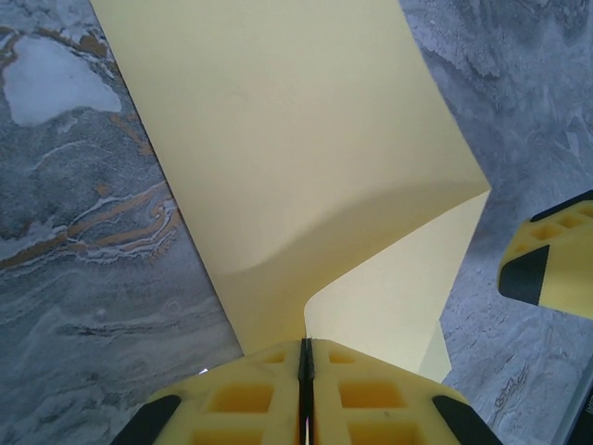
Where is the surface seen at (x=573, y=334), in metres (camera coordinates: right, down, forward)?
(0.231, 0.094, 0.306)

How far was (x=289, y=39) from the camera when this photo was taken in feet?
0.39

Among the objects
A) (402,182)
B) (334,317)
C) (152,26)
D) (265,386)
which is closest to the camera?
(265,386)

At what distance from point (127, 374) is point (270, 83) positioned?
0.296ft

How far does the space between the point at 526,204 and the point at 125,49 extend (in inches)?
9.82

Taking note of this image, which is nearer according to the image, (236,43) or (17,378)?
(17,378)

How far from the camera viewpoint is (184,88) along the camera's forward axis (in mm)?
96

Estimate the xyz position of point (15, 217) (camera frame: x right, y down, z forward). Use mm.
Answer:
(-59, -1, 74)

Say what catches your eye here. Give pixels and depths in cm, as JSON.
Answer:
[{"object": "paper", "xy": [296, 167], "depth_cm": 11.9}, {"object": "counter", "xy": [83, 232], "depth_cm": 8.2}]

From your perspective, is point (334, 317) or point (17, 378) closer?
point (17, 378)

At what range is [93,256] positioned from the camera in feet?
0.27

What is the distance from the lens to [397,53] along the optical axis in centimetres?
15.3

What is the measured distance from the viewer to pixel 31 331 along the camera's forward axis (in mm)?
76

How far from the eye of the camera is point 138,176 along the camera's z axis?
9.0cm

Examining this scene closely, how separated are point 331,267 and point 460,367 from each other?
0.11m

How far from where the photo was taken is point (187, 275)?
0.10 meters

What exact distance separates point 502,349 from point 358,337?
0.15m

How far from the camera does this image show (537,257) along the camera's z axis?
0.501ft
